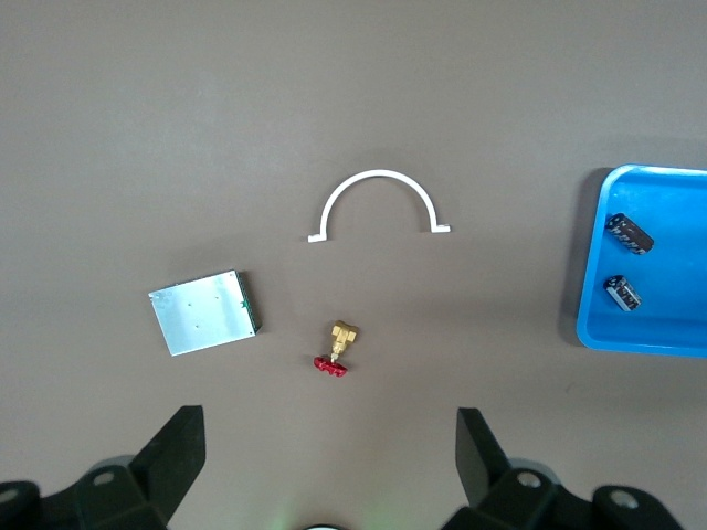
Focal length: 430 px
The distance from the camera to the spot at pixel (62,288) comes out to 64.1 centimeters.
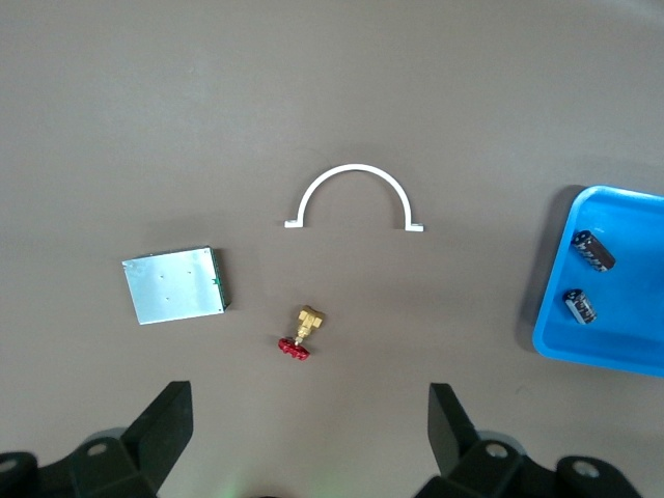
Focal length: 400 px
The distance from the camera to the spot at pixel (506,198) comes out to 58.9 centimeters.
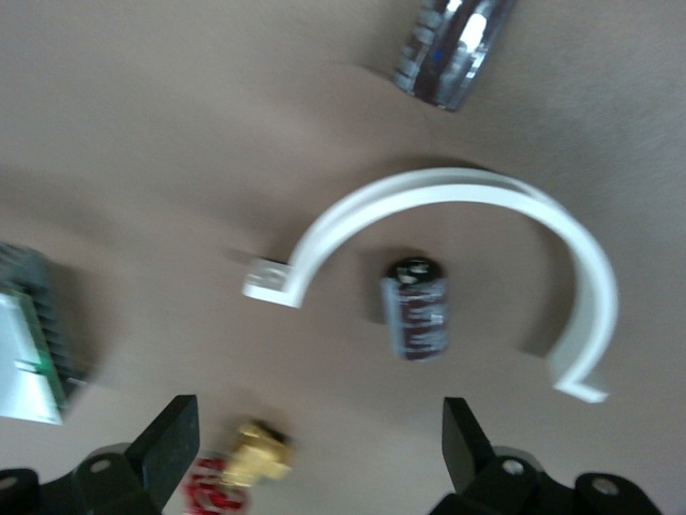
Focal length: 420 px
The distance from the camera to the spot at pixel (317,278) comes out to 22.6 centimeters.
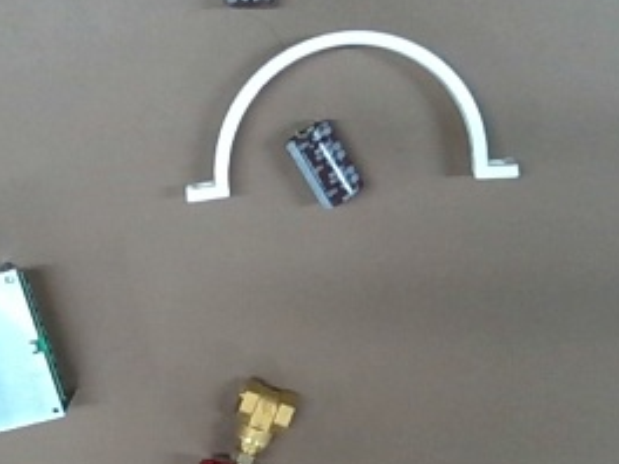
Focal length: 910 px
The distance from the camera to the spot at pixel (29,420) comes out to 54.9 centimeters.
